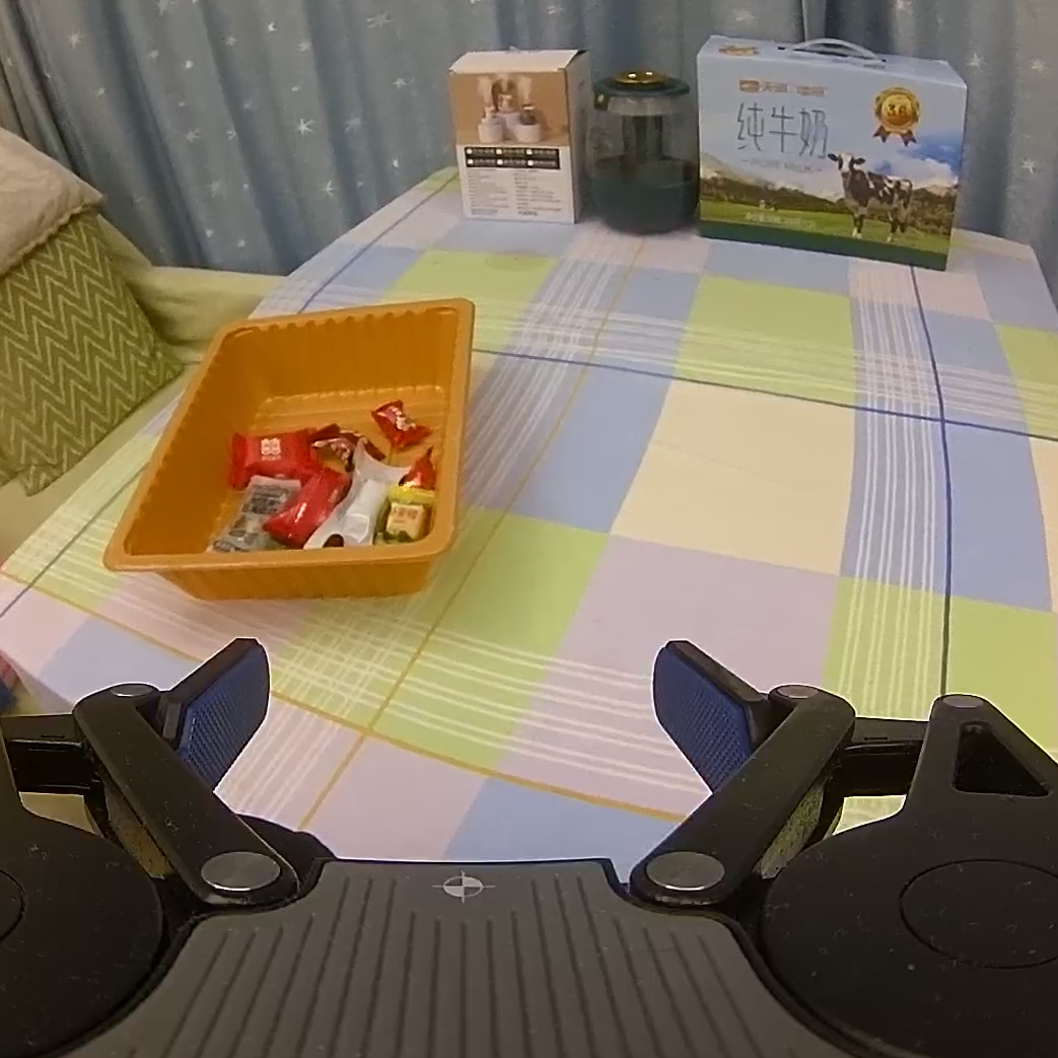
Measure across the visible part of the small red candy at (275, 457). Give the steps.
Actual size ~ 6.3 cm
Opposite edges: (229, 461), (314, 455)
Size in the image = sqrt((314 - 229)**2 + (461 - 455)**2) = 85 px
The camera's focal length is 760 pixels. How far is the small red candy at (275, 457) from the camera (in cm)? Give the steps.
Distance from the camera = focal length * actual size / size in the image = 760 * 6.3 / 85 = 56.3 cm
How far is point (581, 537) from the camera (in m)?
0.47
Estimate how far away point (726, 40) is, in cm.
68.2
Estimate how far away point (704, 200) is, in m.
0.73
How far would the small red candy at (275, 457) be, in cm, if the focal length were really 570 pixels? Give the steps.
Distance from the camera = focal length * actual size / size in the image = 570 * 6.3 / 85 = 42.2 cm
